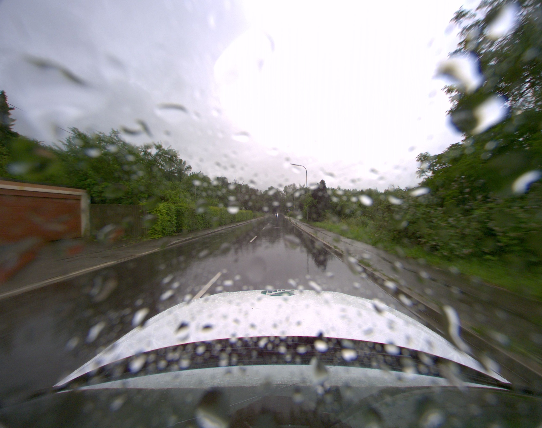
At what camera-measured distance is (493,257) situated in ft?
16.8

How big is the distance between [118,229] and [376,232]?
565 inches

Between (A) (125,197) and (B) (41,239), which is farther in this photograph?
(A) (125,197)

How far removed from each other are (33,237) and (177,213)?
6856 millimetres

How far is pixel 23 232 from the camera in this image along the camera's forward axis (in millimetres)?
8882

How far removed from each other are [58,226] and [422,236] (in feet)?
53.8

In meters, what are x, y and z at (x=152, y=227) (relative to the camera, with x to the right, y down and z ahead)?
(-7.01, 0.83, 11.60)

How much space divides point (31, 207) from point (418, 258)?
1570 centimetres

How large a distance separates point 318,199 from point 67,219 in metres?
22.6

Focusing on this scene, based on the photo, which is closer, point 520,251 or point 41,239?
point 520,251

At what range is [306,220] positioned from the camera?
31906 mm

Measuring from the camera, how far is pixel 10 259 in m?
6.56

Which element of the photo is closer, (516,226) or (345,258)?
(516,226)

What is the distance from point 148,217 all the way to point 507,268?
14394 mm

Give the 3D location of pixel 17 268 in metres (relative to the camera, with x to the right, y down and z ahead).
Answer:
(-7.19, 1.53, 5.67)

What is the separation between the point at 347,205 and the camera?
2469cm

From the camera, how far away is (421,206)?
741 cm

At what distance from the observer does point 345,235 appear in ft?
42.0

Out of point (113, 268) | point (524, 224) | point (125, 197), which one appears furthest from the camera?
point (125, 197)

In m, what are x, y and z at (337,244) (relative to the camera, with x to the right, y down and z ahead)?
(2.72, 1.38, 8.81)

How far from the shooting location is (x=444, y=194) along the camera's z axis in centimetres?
764

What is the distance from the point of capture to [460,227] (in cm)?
625

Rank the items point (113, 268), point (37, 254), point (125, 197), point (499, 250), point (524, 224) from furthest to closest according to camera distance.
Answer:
point (125, 197) → point (113, 268) → point (37, 254) → point (499, 250) → point (524, 224)
